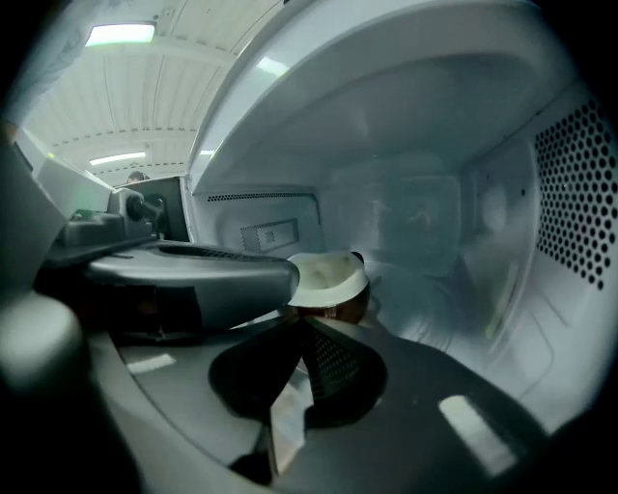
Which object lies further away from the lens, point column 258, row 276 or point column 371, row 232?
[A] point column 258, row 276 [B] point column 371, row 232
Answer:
B
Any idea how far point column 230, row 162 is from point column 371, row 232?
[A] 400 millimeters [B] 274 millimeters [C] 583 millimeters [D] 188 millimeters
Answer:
B
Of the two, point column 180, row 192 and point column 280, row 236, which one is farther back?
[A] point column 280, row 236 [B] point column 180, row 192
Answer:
A
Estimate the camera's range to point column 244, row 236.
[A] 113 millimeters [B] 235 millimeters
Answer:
B
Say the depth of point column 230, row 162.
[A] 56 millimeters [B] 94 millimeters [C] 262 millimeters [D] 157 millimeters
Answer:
B
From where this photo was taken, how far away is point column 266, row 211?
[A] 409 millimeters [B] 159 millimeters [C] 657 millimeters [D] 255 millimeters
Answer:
D
